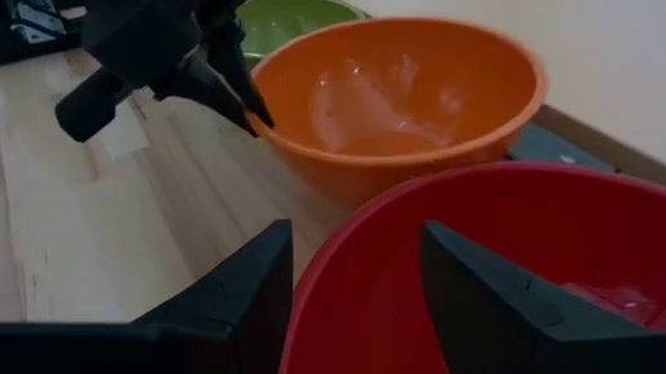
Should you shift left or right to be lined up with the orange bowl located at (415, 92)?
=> Right.
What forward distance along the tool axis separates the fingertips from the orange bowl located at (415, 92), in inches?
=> 12.0 inches.
